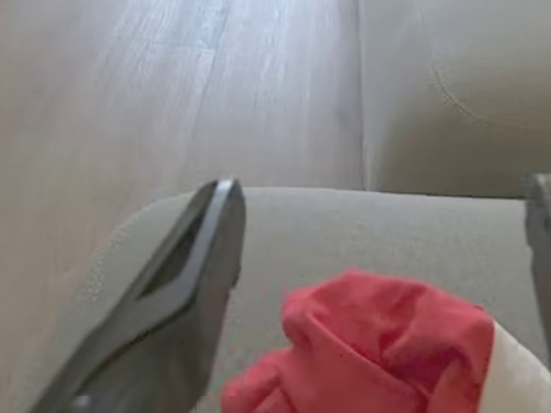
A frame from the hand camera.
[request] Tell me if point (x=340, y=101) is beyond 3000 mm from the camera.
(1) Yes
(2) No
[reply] (2)
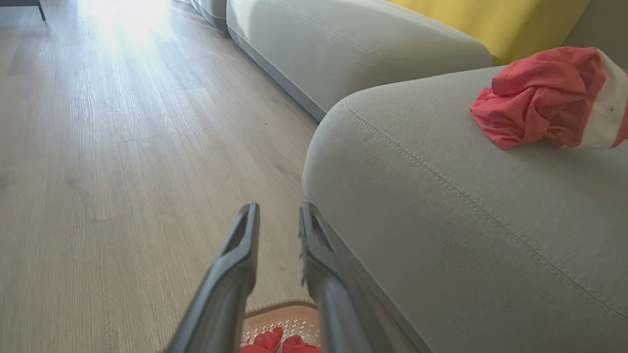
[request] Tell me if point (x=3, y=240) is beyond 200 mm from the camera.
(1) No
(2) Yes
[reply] (2)
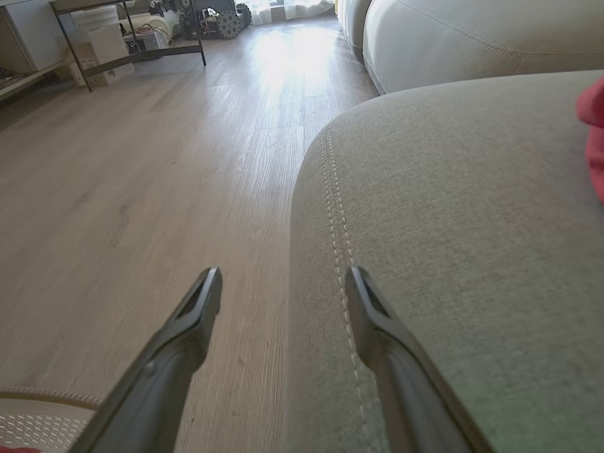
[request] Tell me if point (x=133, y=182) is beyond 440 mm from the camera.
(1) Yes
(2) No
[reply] (1)
